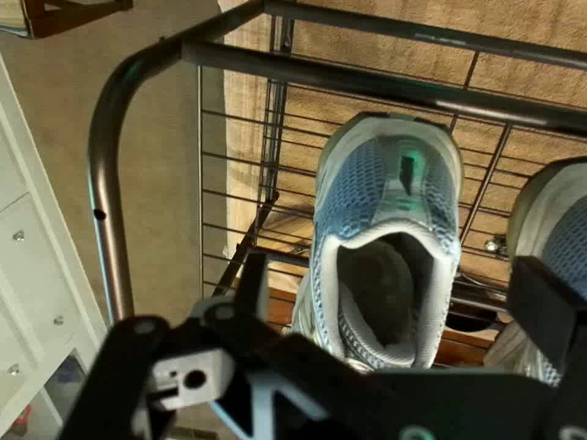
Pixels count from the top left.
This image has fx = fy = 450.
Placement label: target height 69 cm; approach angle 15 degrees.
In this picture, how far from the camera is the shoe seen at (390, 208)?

192 mm

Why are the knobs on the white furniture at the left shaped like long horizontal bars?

The knobs on the white furniture are not long bars; they are small and rounded.

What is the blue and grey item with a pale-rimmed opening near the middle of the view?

A shoe

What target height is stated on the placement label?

The stated target height is 69 cm.

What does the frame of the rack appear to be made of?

Dark metal

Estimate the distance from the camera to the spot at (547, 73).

506 mm

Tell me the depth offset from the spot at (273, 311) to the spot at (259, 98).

-228 mm

